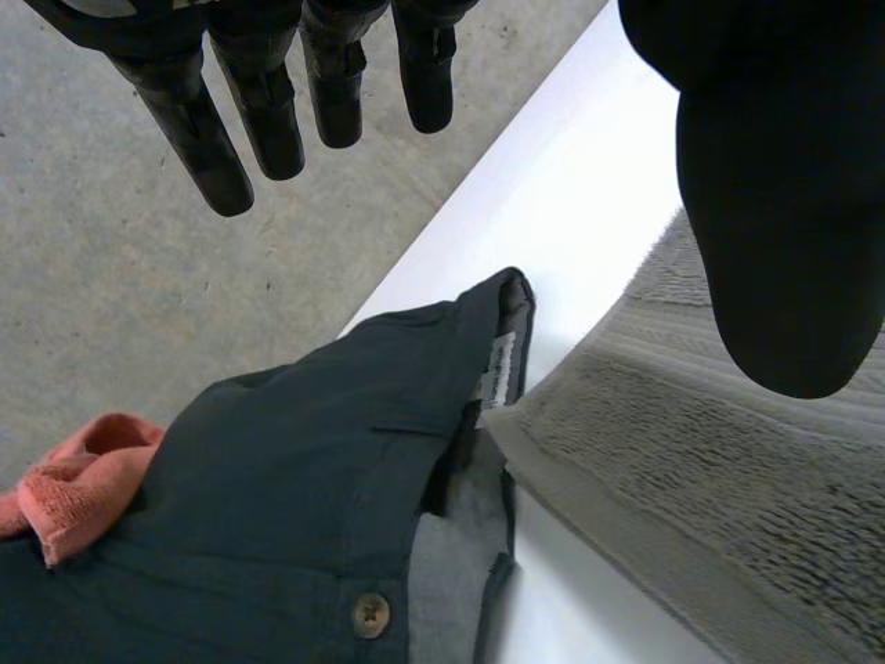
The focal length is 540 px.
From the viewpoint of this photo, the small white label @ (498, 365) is 0.318 meters away.
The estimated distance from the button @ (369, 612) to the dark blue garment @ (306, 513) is 0.059 meters.
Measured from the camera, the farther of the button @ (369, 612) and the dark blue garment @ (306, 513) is the dark blue garment.
